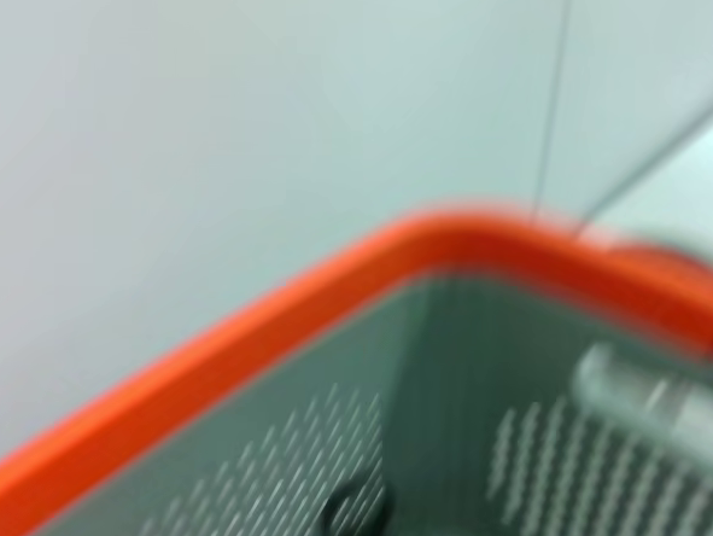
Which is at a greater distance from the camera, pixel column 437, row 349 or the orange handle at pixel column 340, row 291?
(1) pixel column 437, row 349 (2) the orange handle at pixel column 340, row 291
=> (1)
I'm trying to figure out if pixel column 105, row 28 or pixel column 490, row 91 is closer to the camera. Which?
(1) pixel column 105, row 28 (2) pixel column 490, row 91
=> (1)
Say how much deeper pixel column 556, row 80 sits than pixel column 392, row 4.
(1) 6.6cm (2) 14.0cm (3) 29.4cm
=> (2)
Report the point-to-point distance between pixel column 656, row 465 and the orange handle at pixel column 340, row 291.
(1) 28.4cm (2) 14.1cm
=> (2)
